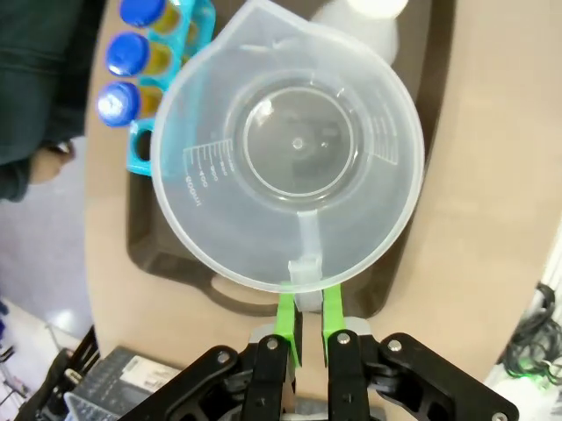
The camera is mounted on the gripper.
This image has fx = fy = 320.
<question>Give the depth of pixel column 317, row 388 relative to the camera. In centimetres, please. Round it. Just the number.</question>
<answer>39</answer>
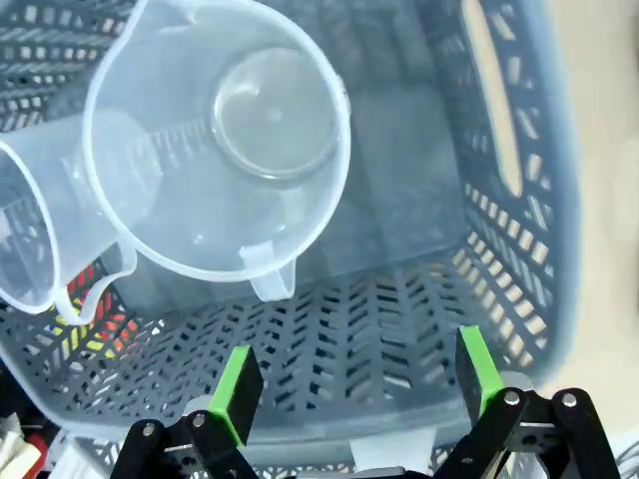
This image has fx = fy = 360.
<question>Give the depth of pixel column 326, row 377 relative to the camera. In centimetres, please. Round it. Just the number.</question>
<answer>17</answer>
